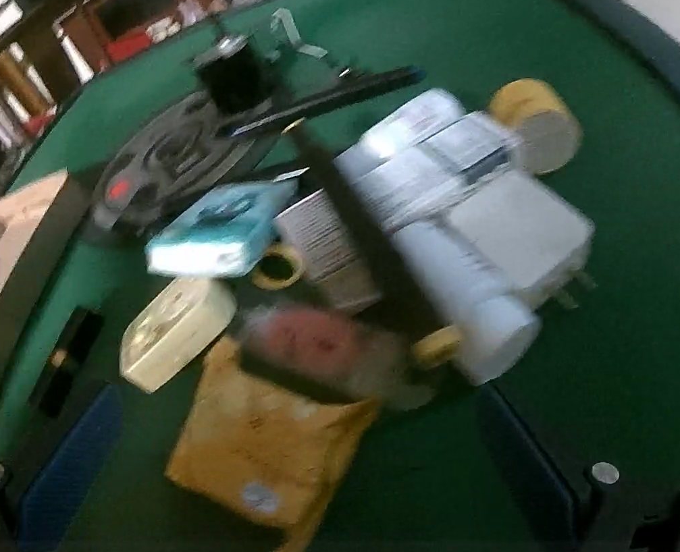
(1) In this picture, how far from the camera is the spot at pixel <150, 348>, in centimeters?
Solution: It's 17.6 cm away.
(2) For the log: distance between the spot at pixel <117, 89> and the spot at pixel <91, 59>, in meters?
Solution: About 2.153 m.
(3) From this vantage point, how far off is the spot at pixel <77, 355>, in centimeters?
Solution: It's roughly 21.6 cm from the lens.
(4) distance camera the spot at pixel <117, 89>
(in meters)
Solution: Estimated at 0.539 m.
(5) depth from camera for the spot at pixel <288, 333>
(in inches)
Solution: That's 7.2 in.
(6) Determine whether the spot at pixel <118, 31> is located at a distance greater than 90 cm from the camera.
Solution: Yes.
